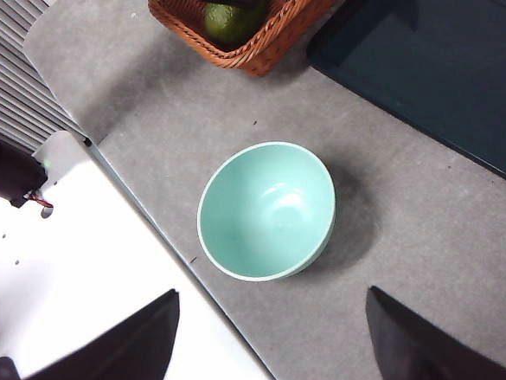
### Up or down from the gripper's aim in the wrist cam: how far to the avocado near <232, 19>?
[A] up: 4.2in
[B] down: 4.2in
A

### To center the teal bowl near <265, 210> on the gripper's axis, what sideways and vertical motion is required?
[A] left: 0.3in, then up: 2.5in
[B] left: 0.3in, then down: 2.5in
B

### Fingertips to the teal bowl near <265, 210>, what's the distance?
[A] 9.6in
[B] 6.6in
A

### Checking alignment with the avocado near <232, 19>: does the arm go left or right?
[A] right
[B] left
B

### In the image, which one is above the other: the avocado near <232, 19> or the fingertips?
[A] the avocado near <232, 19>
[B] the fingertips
A

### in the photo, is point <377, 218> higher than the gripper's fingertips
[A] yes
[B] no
A

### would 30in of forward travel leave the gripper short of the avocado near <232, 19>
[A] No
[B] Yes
A

